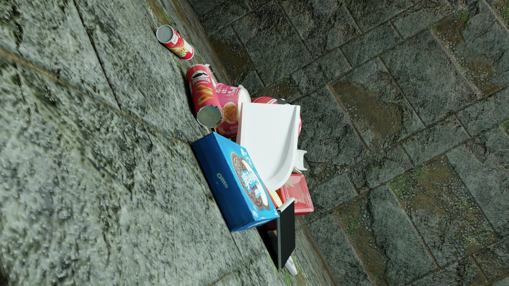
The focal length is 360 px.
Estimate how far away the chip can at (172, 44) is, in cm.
107.5
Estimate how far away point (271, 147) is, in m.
1.04
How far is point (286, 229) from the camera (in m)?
0.99
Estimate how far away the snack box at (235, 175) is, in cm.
80.5
